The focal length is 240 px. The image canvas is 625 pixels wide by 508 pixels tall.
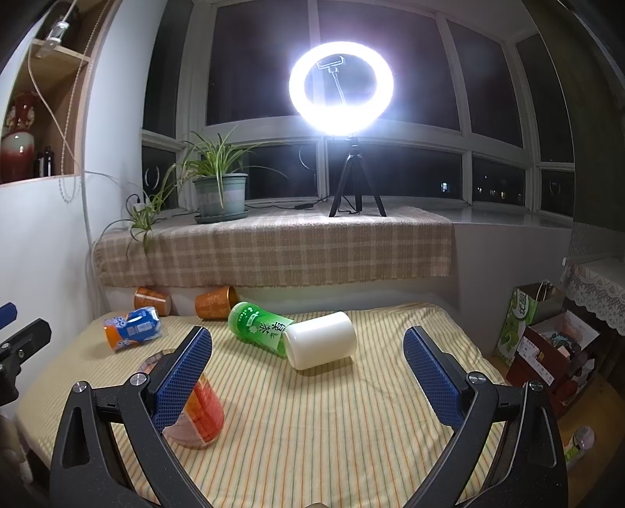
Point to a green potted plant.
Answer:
(220, 192)

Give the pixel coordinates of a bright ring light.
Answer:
(341, 87)

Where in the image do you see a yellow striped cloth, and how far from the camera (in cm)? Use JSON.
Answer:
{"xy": [332, 421], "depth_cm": 24.2}

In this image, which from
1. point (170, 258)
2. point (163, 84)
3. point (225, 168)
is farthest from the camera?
point (163, 84)

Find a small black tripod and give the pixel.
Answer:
(355, 183)

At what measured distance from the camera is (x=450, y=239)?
18.78 inches

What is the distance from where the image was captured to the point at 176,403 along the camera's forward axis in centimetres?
6.9

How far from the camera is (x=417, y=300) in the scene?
0.53 meters

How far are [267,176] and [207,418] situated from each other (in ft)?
3.85

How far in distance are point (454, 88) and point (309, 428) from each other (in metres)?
1.75

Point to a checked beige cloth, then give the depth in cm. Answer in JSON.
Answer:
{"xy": [273, 250], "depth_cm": 48.2}

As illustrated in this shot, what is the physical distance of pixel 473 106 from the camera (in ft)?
3.33

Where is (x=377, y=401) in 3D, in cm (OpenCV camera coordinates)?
(9.2, 18.5, 26.7)

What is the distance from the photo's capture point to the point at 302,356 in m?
0.31

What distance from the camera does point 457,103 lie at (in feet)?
3.41

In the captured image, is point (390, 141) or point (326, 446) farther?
point (390, 141)

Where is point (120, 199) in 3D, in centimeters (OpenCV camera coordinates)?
(-61.6, -19.7, 59.5)

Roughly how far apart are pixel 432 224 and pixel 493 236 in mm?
205

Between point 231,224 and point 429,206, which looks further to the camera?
point 429,206

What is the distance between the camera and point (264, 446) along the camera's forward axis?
0.21m

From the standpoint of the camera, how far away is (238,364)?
34.9cm

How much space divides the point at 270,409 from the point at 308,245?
0.31 metres
